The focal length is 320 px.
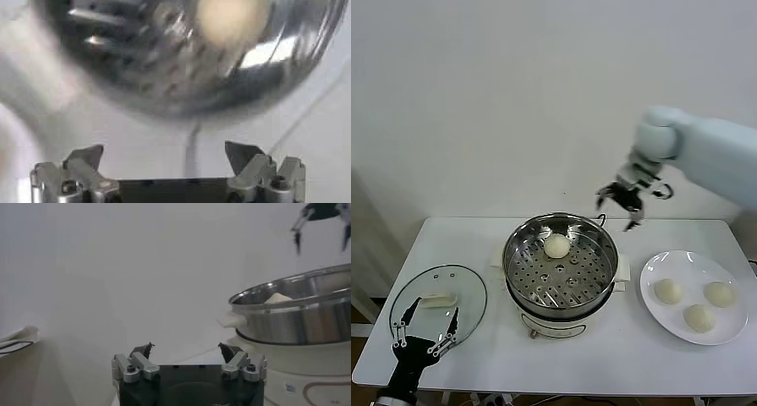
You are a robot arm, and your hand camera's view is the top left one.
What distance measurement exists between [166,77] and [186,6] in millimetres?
76

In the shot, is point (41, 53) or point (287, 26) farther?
point (287, 26)

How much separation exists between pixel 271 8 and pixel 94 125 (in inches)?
11.25

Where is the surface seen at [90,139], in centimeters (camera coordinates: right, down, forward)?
(-12.5, 5.5, 46.8)

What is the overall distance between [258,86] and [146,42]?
0.385ft

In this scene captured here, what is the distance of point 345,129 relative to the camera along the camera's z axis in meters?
0.606

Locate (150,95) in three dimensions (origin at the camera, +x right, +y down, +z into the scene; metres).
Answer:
(-0.024, -0.006, 0.297)

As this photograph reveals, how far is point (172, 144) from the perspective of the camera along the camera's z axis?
1.666ft

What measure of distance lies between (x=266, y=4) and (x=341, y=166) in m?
0.412

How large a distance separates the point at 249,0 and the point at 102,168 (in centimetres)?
31.2

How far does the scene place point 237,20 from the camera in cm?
32.2

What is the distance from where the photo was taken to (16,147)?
1.393 feet

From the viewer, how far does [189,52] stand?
33.2cm

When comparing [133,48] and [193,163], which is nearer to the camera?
[133,48]

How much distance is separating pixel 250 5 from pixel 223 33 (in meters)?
0.039

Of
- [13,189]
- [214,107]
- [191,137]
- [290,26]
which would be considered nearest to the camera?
[214,107]

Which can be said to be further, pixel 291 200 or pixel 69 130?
pixel 69 130

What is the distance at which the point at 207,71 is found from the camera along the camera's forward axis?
1.103ft

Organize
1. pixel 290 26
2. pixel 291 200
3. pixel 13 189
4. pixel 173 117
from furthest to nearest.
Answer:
1. pixel 13 189
2. pixel 290 26
3. pixel 173 117
4. pixel 291 200

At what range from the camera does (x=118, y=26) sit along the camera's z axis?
312 millimetres

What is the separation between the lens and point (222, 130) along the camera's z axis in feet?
1.744

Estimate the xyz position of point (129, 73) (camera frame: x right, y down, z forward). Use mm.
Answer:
(-46, -27, 319)

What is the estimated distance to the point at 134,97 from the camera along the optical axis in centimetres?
27.6
